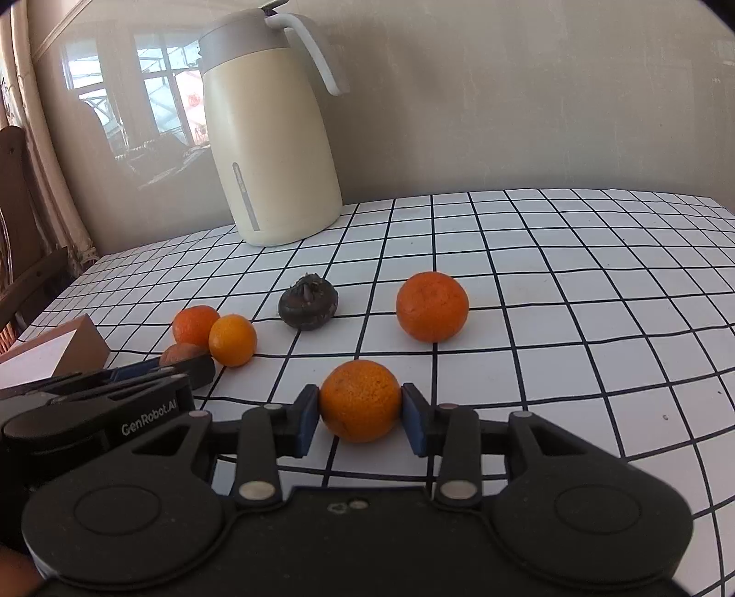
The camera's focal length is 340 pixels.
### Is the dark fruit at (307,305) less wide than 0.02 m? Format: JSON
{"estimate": false}

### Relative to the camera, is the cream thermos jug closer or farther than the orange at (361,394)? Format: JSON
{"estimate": "farther"}

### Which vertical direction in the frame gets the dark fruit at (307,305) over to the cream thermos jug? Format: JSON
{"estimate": "up"}

